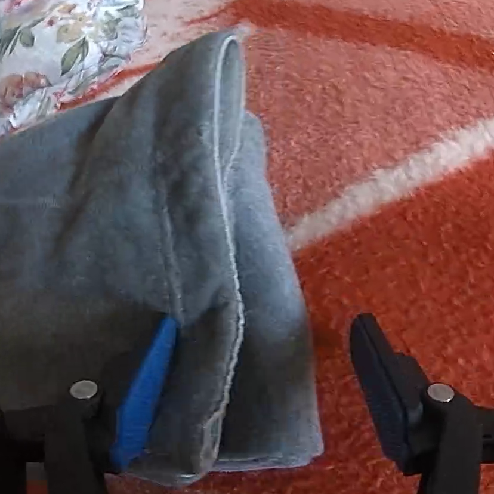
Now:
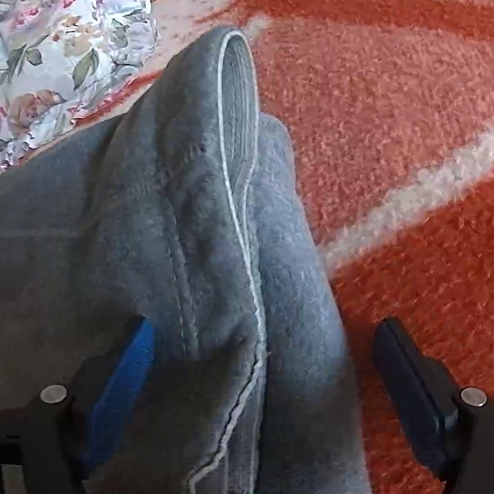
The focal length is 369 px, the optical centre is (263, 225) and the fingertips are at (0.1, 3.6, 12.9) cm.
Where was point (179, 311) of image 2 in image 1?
[164, 275]
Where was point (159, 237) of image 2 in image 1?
[150, 209]
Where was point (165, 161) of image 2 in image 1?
[162, 142]
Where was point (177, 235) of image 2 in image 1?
[167, 207]
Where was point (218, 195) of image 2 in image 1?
[209, 174]
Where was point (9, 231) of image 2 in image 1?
out of view
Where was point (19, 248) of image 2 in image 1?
[1, 216]
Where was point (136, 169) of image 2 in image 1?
[133, 147]
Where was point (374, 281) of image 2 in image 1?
[328, 260]
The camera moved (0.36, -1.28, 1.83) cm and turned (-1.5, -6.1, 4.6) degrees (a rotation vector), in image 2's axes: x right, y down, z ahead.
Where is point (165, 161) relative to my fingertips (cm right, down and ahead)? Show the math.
In image 1: (162, 142)
Lens distortion: too large to triangulate
Depth by eye ≈ 12.1 cm
Right of the camera = (x − centre x) × depth ÷ focal length = (165 − 263) × 12.1 ÷ 369 = -3.2 cm
Down from the camera = (y − centre y) × depth ÷ focal length = (161 − 225) × 12.1 ÷ 369 = -2.1 cm
Offset = (right, down, depth) − fingertips = (-3.2, -2.1, 12.1) − (0.1, 3.6, 12.9) = (-3.3, -5.7, -0.8) cm
Would the fingertips close on that exact spot? no
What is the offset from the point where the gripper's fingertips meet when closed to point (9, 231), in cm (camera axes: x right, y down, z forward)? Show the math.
In image 1: out of view, so can't triangulate
Depth by eye ≈ 19.5 cm
Right of the camera ≈ -16.2 cm
Down from the camera ≈ 0.4 cm
Offset = (right, down, depth) − fingertips = (-16.2, 0.4, 19.5) − (0.1, 3.6, 12.9) = (-16.3, -3.2, 6.6) cm
Would the fingertips close on that exact spot? no
